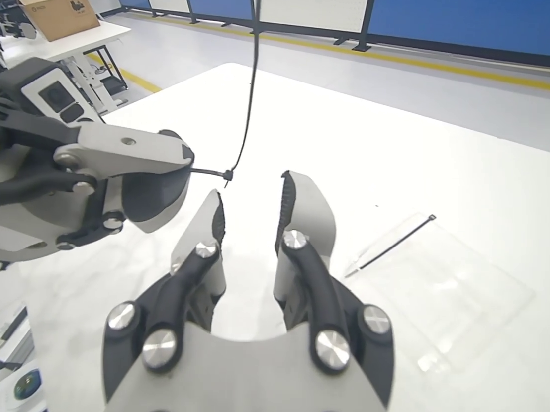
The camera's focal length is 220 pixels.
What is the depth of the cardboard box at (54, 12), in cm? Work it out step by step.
Actual span ≈ 30.1 cm
Edge pixels: (30, 20), (88, 2)
Span in pixels = sqrt((88 - 30)^2 + (20 - 2)^2) = 61 px
Depth = focal length * actual span / span in pixels = 220 * 30.1 / 61 = 108.6 cm
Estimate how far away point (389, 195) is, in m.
0.283
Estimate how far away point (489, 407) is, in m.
0.157
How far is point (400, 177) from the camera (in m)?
0.300
